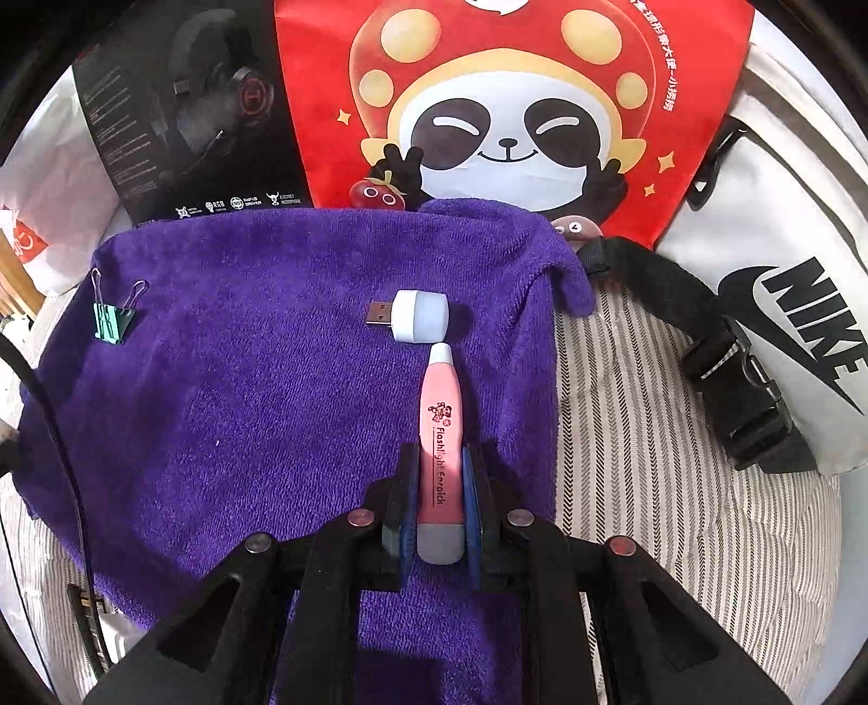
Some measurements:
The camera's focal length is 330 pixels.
2 inches of clearance, enough for the small white USB adapter? (Y/N)

Y

farther from camera: the pink pen or the small white USB adapter? Use a full sentence.

Between the pink pen and the small white USB adapter, the greater distance from the camera belongs to the small white USB adapter.

How far apart, point to point, are the pink pen near (x=438, y=532) and the small white USB adapter near (x=417, y=316)? Use a full sentence.

The distance of the pink pen near (x=438, y=532) from the small white USB adapter near (x=417, y=316) is about 3.3 inches.

